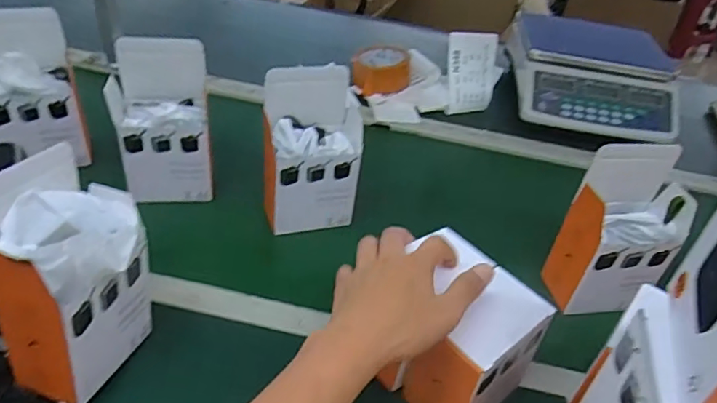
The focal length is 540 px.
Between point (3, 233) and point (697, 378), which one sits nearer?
point (697, 378)

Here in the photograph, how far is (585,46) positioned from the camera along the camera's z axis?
34.74 inches

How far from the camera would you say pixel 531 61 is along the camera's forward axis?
881 millimetres

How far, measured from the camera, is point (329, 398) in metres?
0.330

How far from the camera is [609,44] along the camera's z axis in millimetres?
897

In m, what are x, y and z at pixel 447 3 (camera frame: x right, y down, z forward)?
(0.303, -0.675, 1.855)

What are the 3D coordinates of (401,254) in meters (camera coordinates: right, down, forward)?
(0.033, 0.041, 0.422)

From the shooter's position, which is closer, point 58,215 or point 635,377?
point 635,377

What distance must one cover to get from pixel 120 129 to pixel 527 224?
24.69 inches

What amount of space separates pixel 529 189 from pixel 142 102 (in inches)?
23.15

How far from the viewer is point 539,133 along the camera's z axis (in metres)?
0.895

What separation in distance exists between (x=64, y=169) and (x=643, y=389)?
1.424 feet

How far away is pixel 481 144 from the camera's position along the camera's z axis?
0.872 metres

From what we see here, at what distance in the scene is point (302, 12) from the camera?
1250 mm

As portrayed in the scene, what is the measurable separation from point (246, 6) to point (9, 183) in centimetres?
91.8

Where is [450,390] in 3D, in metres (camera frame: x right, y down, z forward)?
(0.073, 0.149, 0.430)

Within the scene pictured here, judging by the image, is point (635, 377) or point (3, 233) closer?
point (635, 377)

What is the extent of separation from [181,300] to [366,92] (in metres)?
0.511

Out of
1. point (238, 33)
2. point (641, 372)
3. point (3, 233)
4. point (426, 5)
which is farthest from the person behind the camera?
point (426, 5)

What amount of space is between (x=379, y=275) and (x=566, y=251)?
0.291m

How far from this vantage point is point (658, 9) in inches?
72.22

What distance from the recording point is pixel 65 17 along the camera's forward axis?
1300 millimetres

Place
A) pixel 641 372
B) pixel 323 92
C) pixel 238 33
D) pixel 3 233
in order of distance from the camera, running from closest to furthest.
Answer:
pixel 641 372 < pixel 3 233 < pixel 323 92 < pixel 238 33
